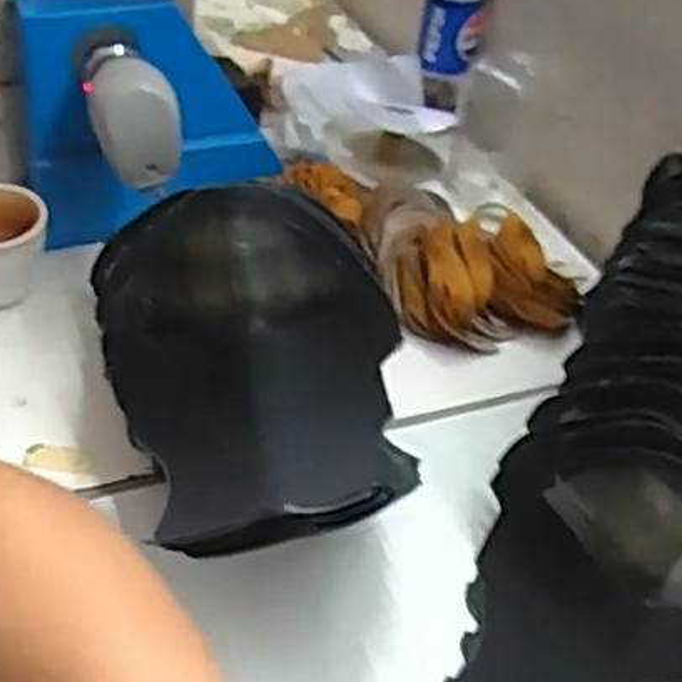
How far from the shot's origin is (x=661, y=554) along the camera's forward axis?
1.661 feet

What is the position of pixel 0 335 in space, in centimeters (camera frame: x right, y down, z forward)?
(-24.9, -0.4, 71.2)

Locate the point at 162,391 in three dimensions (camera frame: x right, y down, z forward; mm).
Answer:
(-102, 29, 567)

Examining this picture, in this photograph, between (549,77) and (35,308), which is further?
(549,77)

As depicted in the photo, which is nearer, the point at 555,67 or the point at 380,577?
the point at 380,577

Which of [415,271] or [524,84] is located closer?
[415,271]

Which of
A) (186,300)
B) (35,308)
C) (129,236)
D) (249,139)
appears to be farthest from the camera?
(249,139)

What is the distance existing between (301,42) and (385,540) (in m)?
0.711

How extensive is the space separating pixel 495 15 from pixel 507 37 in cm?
2.3

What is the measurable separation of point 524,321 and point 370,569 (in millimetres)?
281

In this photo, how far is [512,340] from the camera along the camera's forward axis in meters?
0.777

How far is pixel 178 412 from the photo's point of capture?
561 mm

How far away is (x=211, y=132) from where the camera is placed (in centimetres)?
79.3

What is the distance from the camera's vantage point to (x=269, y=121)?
95.4 centimetres

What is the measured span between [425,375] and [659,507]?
0.839ft

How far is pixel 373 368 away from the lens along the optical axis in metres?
0.597

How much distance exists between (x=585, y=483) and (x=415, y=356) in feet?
0.778

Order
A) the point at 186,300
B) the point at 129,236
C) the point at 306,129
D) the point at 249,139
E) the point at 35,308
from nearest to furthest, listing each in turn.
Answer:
the point at 186,300, the point at 129,236, the point at 35,308, the point at 249,139, the point at 306,129

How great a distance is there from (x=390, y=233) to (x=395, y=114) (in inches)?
7.46

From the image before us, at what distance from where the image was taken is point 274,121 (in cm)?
95.1

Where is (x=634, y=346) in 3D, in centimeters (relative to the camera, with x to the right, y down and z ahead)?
(15.4, 0.3, 54.5)

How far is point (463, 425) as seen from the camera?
2.247ft

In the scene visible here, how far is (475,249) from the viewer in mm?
749
